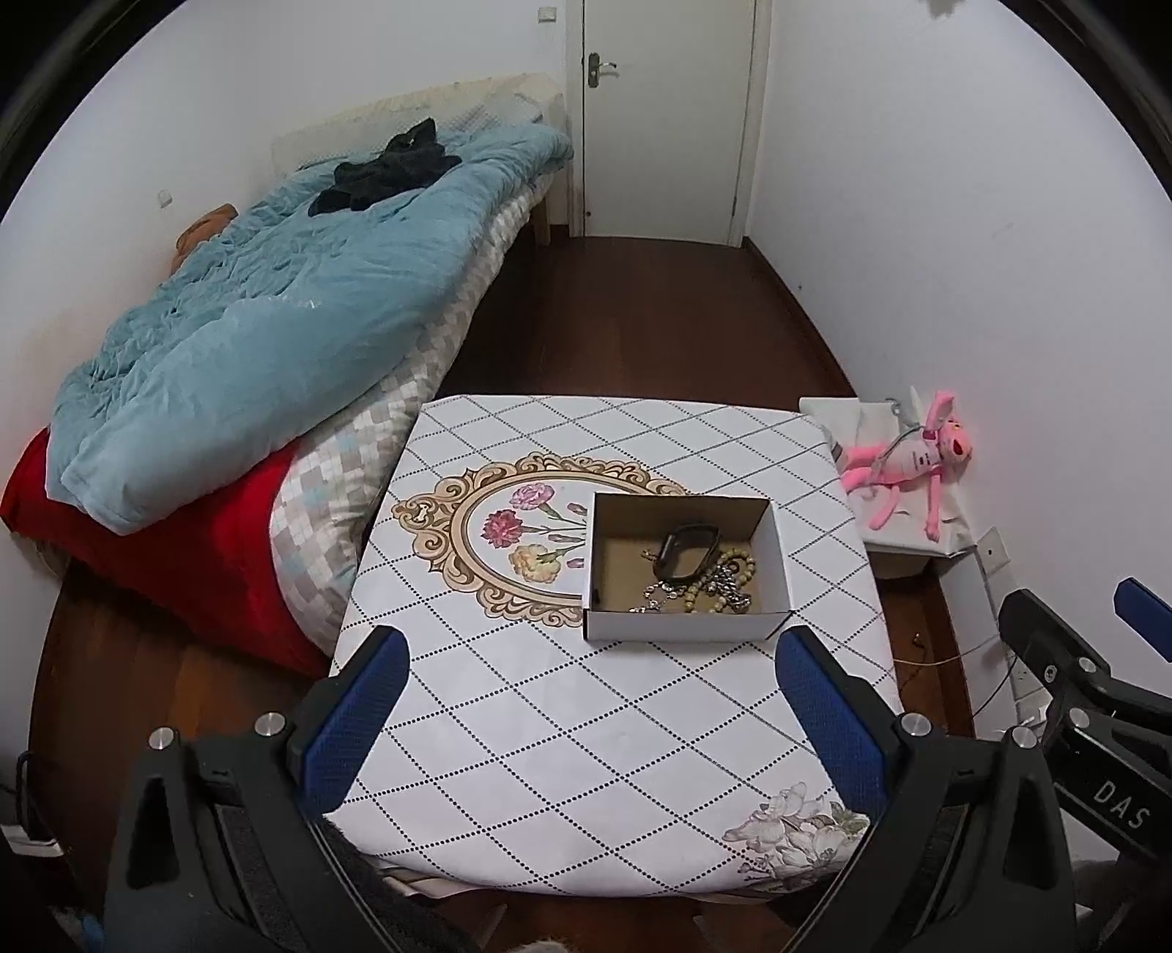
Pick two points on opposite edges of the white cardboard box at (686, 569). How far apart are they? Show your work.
Physical span ≈ 13.6 cm
Endpoints: (686, 641), (688, 495)
Span in the image = √((688 − 686)² + (641 − 495)²) = 146 px
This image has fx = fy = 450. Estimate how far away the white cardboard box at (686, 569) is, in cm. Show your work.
Distance from the camera = focal length × physical span / span in the image = 450 × 13.6 / 146 = 41.9 cm
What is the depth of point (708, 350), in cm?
145.5
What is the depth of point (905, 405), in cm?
90.4
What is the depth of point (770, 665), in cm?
38.3
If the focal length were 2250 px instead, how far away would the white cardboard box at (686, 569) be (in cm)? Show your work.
Distance from the camera = focal length × physical span / span in the image = 2250 × 13.6 / 146 = 209.6 cm
